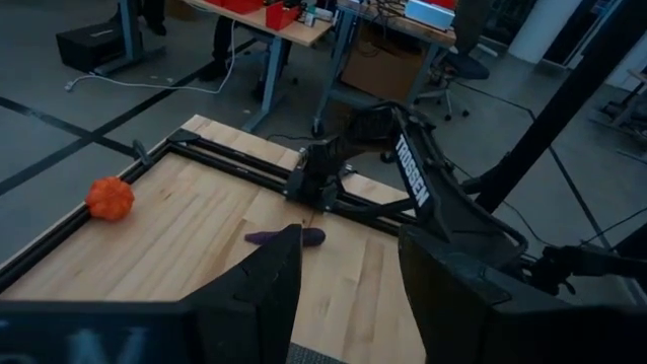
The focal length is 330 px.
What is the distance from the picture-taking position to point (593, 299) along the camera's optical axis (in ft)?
7.047

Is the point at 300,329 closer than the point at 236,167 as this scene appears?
Yes

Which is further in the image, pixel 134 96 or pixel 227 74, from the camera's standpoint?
pixel 227 74

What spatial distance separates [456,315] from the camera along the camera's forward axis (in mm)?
71

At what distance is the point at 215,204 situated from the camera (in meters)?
0.729

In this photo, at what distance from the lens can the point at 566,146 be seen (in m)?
3.939

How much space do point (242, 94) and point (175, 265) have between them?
2526 millimetres

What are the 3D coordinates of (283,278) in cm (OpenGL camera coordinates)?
(-0.9, -2.2, -7.4)

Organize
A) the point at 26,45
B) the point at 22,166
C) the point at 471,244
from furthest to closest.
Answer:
the point at 26,45
the point at 22,166
the point at 471,244

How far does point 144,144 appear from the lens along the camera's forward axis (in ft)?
6.944

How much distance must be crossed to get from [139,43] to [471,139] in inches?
126.74

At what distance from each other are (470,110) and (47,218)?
4.070m

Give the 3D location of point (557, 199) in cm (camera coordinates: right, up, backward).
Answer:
(210.6, -15.6, -291.5)

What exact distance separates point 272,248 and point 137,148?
790 mm

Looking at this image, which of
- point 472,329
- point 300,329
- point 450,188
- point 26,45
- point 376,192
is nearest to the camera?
point 472,329

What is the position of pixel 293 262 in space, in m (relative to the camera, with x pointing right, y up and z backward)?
(-0.008, -0.020, -0.084)

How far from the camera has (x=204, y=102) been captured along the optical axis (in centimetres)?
265.6

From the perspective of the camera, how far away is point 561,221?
104.48 inches

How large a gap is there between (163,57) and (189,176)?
281.1 centimetres

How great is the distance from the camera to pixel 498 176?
2.100 feet

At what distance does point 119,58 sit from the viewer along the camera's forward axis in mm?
2726

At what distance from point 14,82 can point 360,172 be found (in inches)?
96.96

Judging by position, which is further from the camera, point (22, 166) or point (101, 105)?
point (101, 105)
